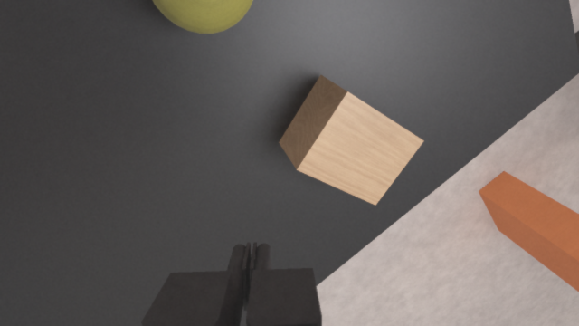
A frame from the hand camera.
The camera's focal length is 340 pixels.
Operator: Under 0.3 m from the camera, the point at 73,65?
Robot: yes
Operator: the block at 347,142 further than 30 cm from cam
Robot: no
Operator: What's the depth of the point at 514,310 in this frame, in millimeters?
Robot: 2271
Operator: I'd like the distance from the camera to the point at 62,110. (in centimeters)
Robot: 15.7
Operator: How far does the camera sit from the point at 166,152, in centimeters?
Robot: 18.1
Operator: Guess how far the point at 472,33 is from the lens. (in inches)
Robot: 8.0
